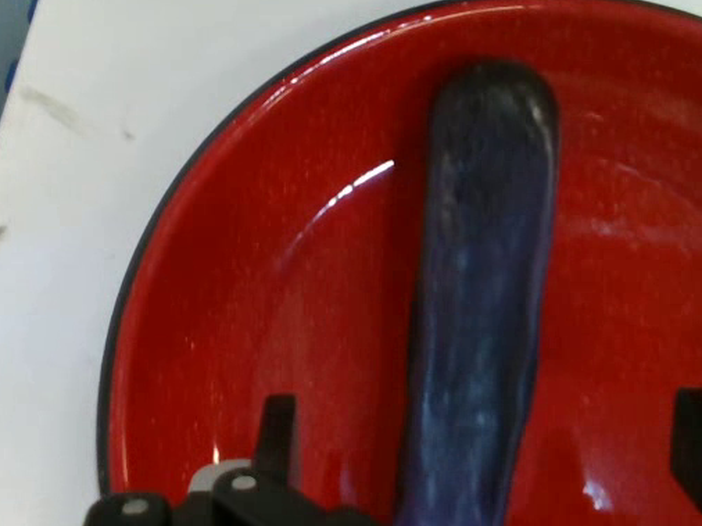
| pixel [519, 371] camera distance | 0.222 m |
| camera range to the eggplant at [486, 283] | 0.225 m |
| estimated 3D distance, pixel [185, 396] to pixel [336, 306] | 0.054 m |
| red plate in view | YES |
